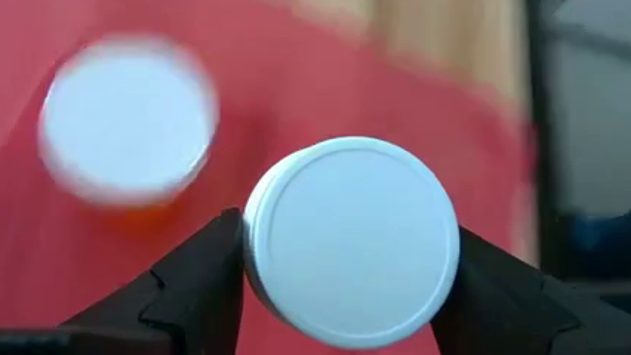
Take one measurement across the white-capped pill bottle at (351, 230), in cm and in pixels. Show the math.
Physical span ≈ 3.5 cm
Endpoints: (348, 136), (356, 349)
Span in the image = √((356 - 348)² + (349 - 136)²) = 213 px
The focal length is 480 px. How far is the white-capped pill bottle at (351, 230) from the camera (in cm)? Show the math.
Depth = focal length × physical span / span in the image = 480 × 3.5 / 213 = 7.9 cm
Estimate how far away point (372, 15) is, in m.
0.253
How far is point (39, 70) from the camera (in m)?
0.197
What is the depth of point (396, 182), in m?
0.081
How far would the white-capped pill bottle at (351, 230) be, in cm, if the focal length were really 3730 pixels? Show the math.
Depth = focal length × physical span / span in the image = 3730 × 3.5 / 213 = 61.3 cm
